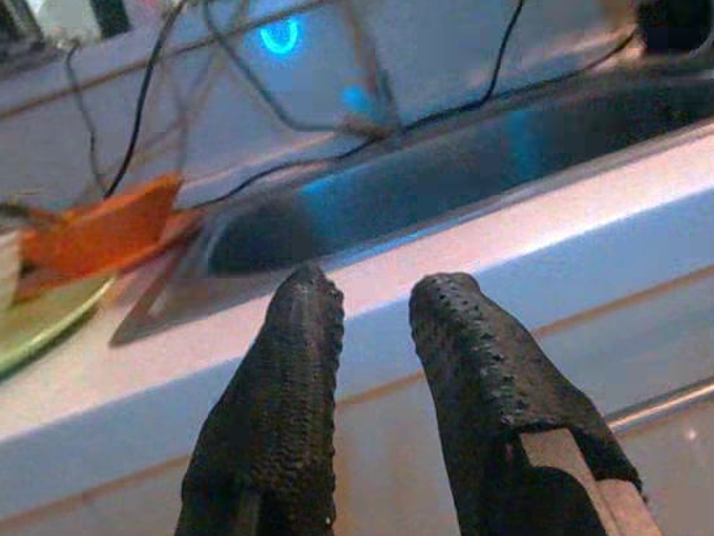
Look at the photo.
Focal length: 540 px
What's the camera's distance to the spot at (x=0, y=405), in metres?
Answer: 0.238 m
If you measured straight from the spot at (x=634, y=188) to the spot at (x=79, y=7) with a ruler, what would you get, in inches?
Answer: 28.0 in
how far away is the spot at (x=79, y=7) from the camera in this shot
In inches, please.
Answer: 26.1 in
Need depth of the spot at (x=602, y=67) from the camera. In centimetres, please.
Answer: 70.9 cm
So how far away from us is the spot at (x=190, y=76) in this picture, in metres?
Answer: 0.647 m
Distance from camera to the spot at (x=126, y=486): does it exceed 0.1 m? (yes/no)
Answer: Yes
